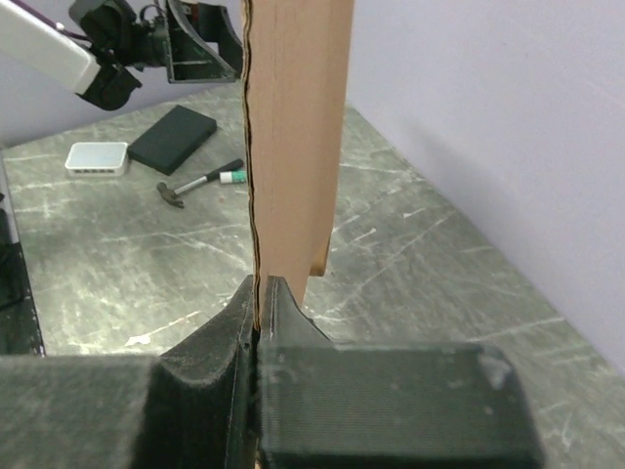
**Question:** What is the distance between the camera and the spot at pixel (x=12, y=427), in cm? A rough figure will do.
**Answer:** Depth: 3cm.

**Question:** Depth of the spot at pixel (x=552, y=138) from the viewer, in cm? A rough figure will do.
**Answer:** Estimated at 60cm.

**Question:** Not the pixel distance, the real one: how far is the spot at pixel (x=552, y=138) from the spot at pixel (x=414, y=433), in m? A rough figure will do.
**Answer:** It comes to 0.67m.

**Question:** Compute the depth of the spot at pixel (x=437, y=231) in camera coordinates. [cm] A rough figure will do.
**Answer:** 76cm from the camera.

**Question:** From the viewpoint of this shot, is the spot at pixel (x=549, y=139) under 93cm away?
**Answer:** yep

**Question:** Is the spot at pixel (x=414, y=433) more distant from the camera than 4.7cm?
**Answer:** nope

